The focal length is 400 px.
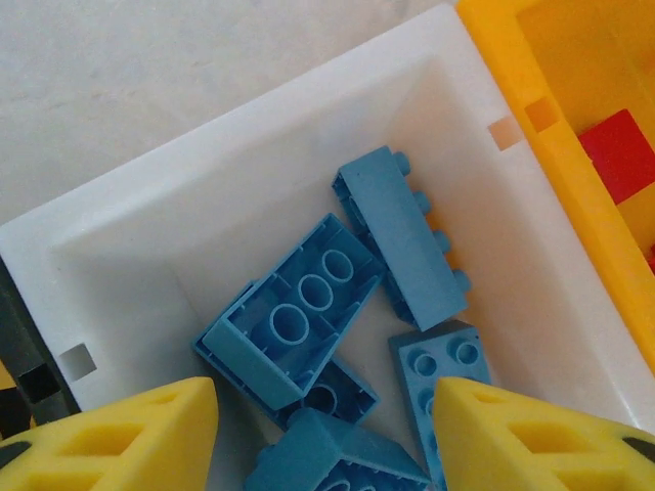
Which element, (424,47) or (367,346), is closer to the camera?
(424,47)

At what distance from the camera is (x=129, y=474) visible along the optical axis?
0.055m

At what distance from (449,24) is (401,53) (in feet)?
0.056

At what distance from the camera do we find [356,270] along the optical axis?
0.472ft

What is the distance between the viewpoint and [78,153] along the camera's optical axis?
166mm

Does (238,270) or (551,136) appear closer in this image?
(551,136)

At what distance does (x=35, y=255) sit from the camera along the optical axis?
0.101 m

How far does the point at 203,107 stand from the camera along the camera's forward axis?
16.9cm

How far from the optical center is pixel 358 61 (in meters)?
0.113

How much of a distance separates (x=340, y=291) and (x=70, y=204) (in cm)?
8.4

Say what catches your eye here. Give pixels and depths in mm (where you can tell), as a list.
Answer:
- red brick (619, 153): 158 mm
- orange-yellow plastic bin (568, 157)

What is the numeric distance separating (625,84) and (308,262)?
160mm

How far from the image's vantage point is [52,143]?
16.5 cm

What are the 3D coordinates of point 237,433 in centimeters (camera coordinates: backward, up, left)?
(-14.1, -6.6, 2.9)

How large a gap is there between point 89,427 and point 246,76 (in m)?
0.145

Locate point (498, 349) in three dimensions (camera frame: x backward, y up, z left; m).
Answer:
(-0.150, -0.038, -0.066)

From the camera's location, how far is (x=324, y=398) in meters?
0.144

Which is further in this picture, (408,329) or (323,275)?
(408,329)
